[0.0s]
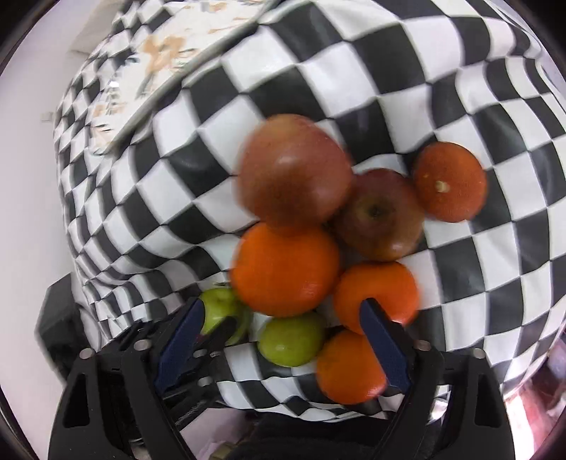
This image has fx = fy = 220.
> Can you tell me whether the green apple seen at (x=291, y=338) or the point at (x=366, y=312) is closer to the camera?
point at (x=366, y=312)
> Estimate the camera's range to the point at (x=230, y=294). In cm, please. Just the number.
17.9
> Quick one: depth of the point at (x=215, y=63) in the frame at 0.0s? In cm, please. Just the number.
10.7
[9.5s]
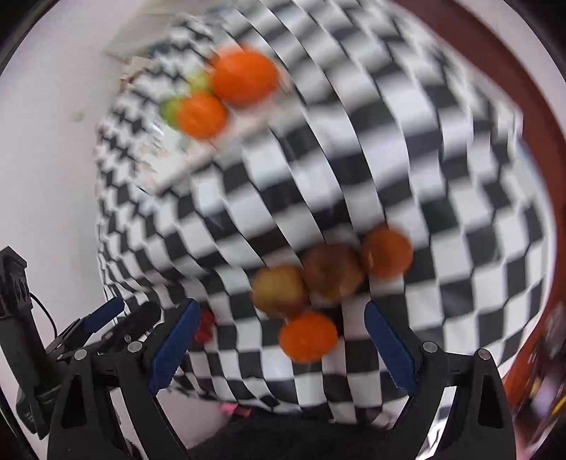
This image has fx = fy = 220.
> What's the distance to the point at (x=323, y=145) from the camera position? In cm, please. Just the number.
18.0
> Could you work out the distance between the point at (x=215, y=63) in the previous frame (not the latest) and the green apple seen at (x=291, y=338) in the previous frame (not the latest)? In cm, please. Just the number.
20.8
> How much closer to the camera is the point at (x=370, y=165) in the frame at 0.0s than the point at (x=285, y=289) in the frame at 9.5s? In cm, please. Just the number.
8.5
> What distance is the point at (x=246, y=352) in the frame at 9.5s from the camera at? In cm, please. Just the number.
26.9
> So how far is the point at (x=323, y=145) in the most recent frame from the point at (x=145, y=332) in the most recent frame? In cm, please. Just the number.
21.2
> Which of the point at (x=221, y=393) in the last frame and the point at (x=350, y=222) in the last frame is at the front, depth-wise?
point at (x=350, y=222) in the last frame
